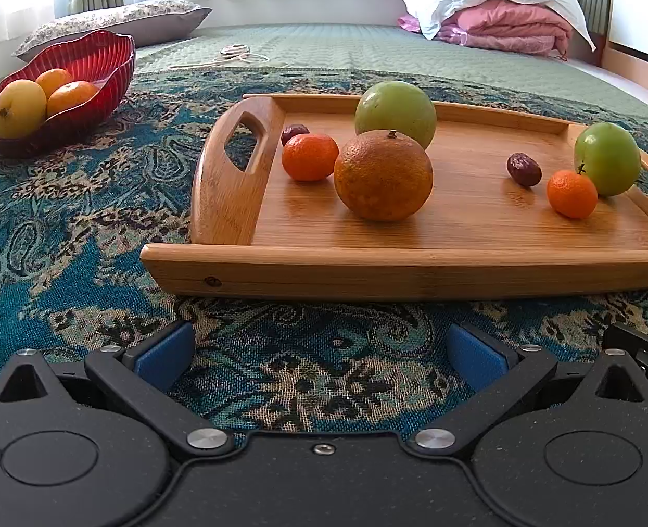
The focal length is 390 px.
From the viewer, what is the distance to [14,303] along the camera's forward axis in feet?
0.499

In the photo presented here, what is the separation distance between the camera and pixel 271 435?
0.065m

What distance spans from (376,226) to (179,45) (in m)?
0.998

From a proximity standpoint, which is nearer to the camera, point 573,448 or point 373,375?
point 573,448

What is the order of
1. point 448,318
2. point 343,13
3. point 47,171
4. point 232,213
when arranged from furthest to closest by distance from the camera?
point 343,13 → point 47,171 → point 232,213 → point 448,318

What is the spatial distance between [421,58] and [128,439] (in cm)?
90.4

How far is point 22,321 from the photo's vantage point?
0.141 meters

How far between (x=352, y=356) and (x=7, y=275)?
7.90 inches

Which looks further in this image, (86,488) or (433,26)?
(433,26)

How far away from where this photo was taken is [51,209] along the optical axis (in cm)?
23.0

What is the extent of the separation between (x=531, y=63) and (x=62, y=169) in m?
1.185

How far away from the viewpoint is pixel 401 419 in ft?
0.414

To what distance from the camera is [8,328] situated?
13.6 cm

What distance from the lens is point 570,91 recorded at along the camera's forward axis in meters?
0.644

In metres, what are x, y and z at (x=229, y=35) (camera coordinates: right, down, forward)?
(-0.309, -0.735, 1.084)

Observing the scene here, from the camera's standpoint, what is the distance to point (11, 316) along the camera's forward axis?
14.3cm

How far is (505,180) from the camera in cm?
25.8

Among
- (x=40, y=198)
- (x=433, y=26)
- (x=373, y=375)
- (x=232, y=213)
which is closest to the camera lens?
(x=373, y=375)

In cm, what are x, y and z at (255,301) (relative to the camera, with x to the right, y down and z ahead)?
(-3.0, 1.7, 17.1)

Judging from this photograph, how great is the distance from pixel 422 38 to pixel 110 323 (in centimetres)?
134.9

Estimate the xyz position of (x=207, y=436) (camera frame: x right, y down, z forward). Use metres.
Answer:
(-0.021, 0.031, 0.063)

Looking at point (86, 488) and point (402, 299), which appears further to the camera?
point (402, 299)

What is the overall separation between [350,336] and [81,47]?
0.530m
